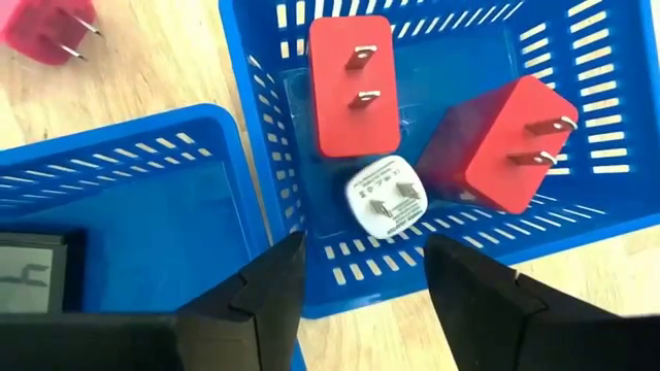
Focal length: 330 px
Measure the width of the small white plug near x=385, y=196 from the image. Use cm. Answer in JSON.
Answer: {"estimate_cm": 2.8}
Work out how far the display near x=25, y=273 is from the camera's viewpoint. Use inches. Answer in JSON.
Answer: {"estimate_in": 5.6}
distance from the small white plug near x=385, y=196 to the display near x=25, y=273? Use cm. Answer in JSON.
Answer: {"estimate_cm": 15.7}
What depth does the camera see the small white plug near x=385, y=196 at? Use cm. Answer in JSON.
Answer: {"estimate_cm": 12.6}
